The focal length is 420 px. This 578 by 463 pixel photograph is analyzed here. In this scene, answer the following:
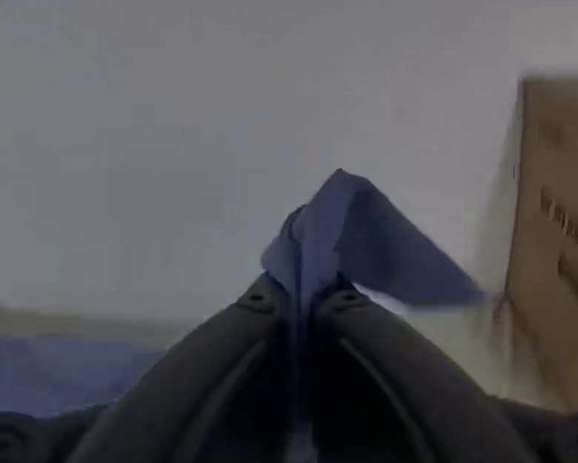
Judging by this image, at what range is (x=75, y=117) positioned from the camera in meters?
0.726

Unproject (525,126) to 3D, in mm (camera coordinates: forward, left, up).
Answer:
(681, -438, 169)

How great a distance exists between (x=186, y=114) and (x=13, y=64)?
387 mm

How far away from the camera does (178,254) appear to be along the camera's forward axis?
86.0cm

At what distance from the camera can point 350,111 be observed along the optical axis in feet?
2.288

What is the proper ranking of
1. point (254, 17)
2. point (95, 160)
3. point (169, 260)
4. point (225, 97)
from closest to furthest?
point (254, 17)
point (225, 97)
point (95, 160)
point (169, 260)

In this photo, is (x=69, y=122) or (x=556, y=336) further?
(x=69, y=122)

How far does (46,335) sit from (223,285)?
454mm

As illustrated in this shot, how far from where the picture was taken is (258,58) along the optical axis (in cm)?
65.8

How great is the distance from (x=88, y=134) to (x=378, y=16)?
58.2cm

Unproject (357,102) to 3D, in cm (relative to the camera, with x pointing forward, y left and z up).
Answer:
(68.9, -11.8, 21.8)

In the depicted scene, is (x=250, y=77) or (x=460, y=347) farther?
(x=460, y=347)

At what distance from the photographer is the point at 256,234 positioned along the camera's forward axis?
2.709ft

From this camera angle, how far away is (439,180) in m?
0.759

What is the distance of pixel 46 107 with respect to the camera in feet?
2.358

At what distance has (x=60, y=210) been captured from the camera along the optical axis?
832 millimetres

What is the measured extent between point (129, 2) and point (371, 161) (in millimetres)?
519

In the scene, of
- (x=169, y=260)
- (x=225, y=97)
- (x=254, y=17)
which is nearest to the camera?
(x=254, y=17)

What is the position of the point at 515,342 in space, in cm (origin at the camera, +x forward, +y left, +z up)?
(74.6, -42.9, -24.3)

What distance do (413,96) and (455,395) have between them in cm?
69.0

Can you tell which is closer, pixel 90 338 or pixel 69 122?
pixel 69 122

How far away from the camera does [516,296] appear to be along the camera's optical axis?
81.5 cm

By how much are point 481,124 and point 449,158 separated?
0.087 metres
